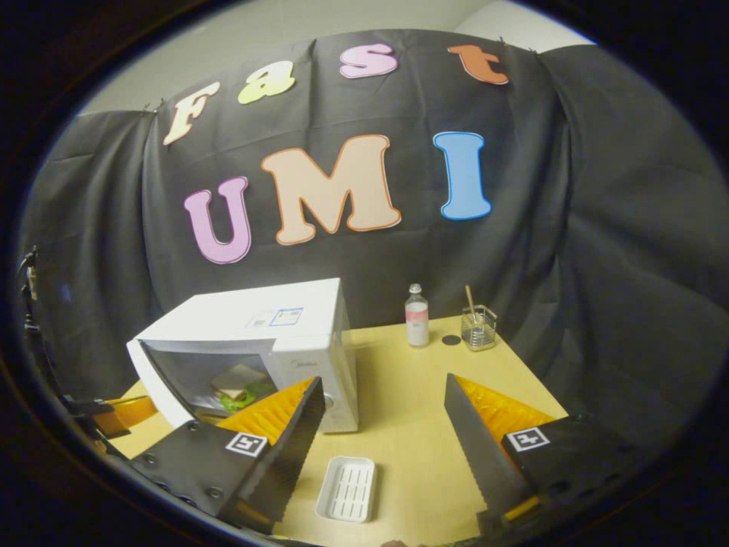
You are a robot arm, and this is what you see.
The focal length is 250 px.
Distance (the small bottle near (x=416, y=316), the point at (x=472, y=143)) (centimetres) = 58
the dark disc near (x=451, y=340) depth beyond the table near (x=411, y=425) (centimetres) = 26
viewer distance to the point at (x=472, y=143) (centimetres) = 56
camera-to-small bottle near (x=416, y=316) distance (centimetres) = 60
